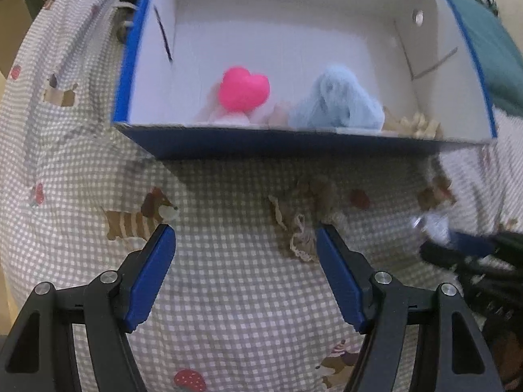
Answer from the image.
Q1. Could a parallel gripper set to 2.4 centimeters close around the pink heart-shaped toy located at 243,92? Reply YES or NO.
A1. NO

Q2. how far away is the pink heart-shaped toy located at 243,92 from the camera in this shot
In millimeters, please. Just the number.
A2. 216

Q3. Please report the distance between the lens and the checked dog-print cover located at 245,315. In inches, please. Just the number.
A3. 6.2

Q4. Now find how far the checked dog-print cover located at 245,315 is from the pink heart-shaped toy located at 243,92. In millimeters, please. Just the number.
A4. 185

